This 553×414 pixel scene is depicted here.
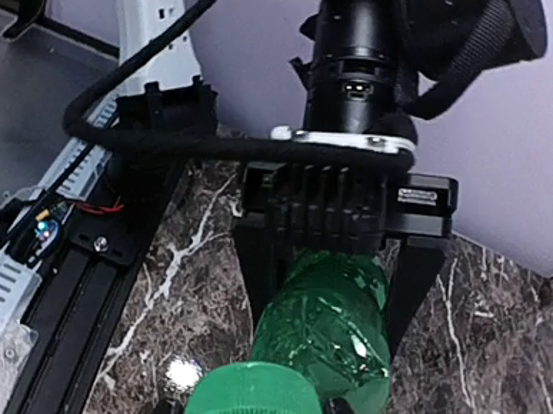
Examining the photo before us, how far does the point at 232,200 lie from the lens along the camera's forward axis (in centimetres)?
56.7

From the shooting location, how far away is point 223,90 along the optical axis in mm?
669

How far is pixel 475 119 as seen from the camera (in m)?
0.630

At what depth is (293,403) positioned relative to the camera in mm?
79

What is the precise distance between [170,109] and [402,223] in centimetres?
26.4

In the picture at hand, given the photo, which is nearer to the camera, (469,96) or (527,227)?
(469,96)

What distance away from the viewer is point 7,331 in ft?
1.190

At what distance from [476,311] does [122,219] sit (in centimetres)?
48.2

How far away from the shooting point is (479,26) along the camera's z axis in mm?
177

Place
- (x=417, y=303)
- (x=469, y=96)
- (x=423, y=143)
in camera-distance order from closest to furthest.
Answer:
(x=417, y=303)
(x=469, y=96)
(x=423, y=143)

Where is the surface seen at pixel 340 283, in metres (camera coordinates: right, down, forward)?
(0.026, 0.031, 0.195)

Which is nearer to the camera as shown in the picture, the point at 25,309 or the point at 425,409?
the point at 25,309

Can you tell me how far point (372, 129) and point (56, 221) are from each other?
1.134ft

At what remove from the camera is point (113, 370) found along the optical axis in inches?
15.40

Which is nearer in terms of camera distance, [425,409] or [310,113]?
[310,113]

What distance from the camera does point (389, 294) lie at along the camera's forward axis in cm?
21.2

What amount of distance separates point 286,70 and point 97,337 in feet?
1.351

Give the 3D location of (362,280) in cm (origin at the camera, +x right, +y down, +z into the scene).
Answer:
(3.7, 3.2, 20.9)

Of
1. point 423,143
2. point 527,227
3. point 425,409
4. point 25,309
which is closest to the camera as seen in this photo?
point 25,309

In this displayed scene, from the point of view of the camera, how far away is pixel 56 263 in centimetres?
42.6

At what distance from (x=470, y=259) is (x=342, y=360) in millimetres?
604

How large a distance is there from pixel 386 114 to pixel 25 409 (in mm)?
349

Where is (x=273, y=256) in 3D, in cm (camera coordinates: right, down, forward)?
(-0.1, 2.2, 21.8)
